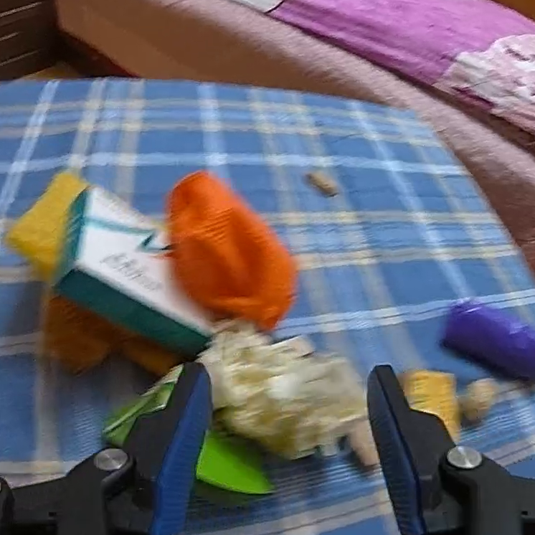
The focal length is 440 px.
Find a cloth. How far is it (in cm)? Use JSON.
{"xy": [229, 262], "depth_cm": 19.0}
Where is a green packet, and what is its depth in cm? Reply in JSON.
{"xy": [229, 462], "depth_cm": 15.9}
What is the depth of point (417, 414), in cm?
9.4
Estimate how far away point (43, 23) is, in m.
1.27
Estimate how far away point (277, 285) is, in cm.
20.0
